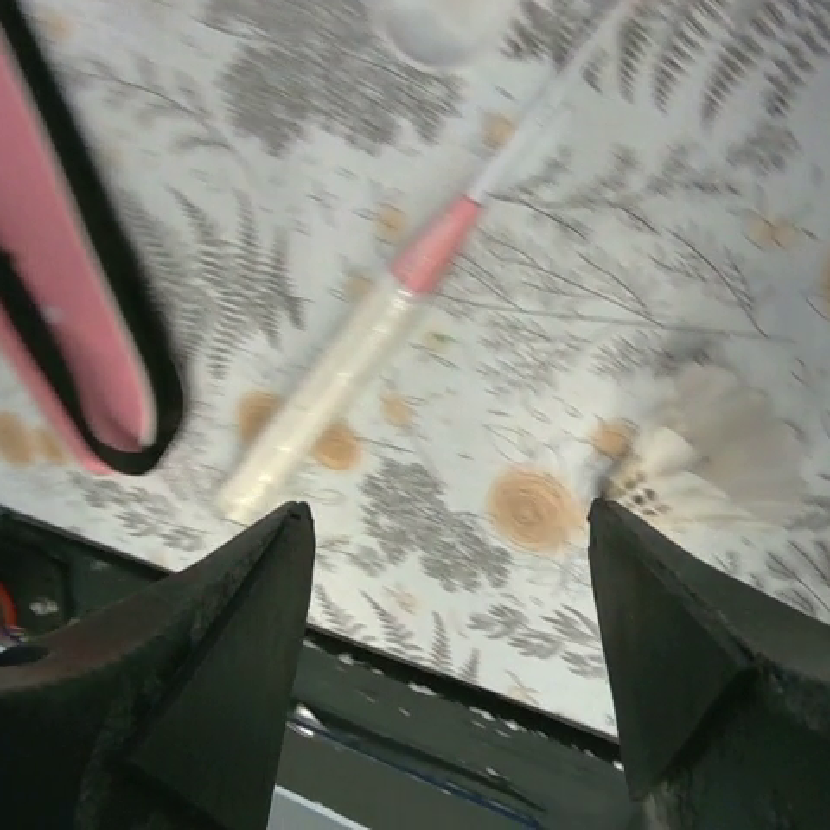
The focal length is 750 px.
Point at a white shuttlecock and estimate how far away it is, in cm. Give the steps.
Pixel: (708, 471)
Edges: (653, 425), (795, 515)
Apparent size = sqrt((795 - 653)^2 + (515 - 425)^2) = 168 px
True size ≈ 6.7 cm
Depth = focal length * true size / apparent size = 750 * 6.7 / 168 = 29.9 cm
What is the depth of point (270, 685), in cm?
11.6
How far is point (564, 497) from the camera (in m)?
0.335
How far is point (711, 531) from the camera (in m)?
0.313
